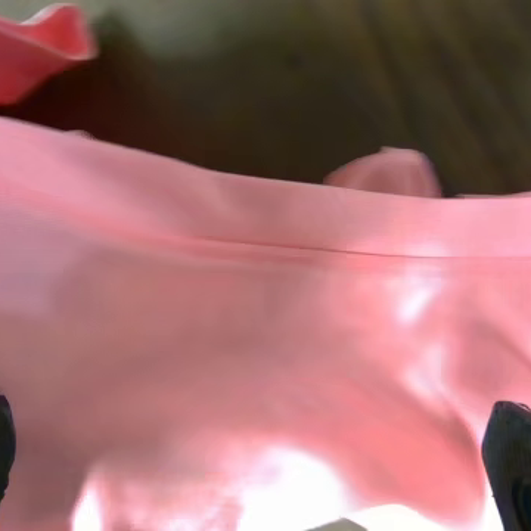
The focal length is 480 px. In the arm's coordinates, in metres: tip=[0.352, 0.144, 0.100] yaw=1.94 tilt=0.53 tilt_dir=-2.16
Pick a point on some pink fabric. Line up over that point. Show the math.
Pink fabric: at (254, 339)
Going straight down, the gripper lands at: (317, 364)
Gap right in the image ≈ -0.021 m
Gap up in the image ≈ 0.009 m
Image right, in the arm's axes = (cos(yaw), sin(yaw)) = (cos(1.94), sin(1.94)) = (-0.361, 0.933)
Image up, in the arm's axes = (-sin(yaw), cos(yaw)) = (-0.933, -0.361)
Move = gap right × image right + gap up × image up = -0.021 × (-0.361, 0.933) + 0.009 × (-0.933, -0.361) = (-0.001, -0.023) m
New position = tip + move = (0.352, 0.144) + (-0.001, -0.023) = (0.351, 0.121) m
Distance to move = √((-0.001)² + (-0.023)²) = 0.023 m
Already lined up (within 0.02 m)? 0.023 ≥ 0.02, so no
